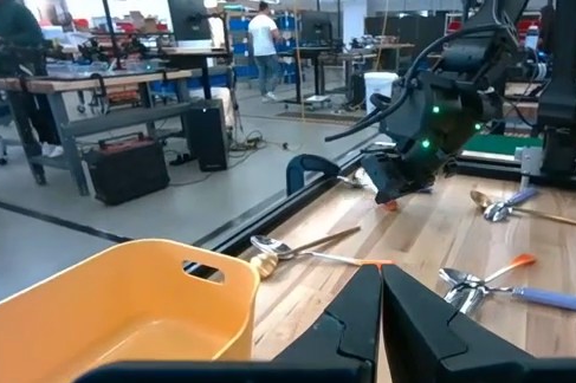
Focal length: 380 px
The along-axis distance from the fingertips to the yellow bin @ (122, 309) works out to 18.0 cm.
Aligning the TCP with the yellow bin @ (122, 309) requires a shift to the left.
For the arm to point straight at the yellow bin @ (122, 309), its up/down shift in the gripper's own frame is 12.9 cm down.
